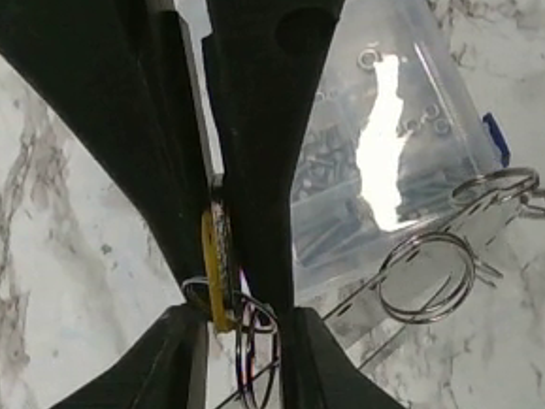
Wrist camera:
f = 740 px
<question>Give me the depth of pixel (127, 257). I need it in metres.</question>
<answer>0.478</answer>
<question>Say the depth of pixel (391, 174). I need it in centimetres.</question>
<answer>43.3</answer>
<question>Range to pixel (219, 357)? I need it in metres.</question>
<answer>0.448</answer>
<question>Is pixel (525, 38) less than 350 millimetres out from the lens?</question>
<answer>no</answer>
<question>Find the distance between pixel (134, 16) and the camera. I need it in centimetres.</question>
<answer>9.1</answer>
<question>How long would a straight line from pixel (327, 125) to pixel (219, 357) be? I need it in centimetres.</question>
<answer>15.6</answer>
